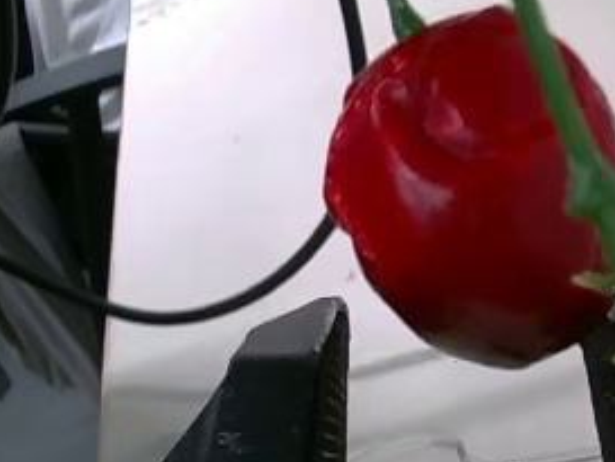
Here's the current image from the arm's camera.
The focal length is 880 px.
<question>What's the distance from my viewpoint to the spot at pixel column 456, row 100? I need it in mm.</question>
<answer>about 71mm</answer>
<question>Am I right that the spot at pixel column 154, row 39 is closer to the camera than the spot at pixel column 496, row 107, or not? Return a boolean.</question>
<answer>false</answer>
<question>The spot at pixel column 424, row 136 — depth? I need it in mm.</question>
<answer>about 71mm</answer>
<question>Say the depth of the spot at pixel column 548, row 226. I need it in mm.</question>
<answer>about 68mm</answer>
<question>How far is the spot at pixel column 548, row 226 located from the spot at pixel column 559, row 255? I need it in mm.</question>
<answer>about 3mm</answer>
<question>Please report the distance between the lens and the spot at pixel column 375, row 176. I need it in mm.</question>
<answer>about 74mm</answer>
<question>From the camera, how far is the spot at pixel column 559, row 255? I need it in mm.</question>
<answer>about 69mm</answer>
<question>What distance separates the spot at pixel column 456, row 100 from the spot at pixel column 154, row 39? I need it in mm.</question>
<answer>about 535mm</answer>
